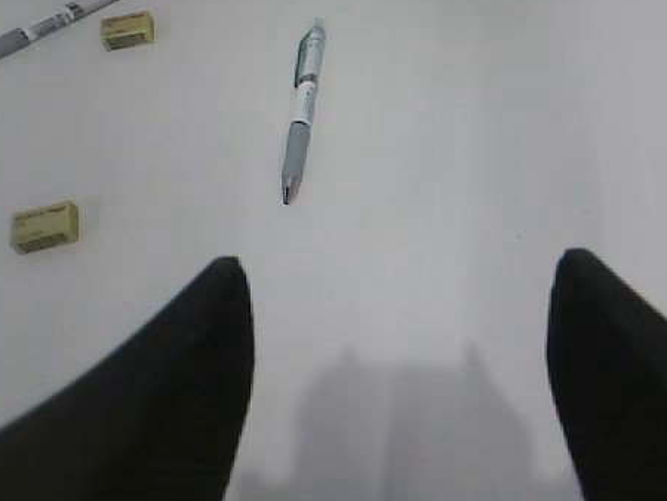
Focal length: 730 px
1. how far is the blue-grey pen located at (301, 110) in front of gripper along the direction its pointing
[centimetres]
about 30.4 cm
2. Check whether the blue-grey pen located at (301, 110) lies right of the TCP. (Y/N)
N
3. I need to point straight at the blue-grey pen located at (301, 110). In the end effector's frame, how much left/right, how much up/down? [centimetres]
left by 5.5 cm and down by 8.1 cm
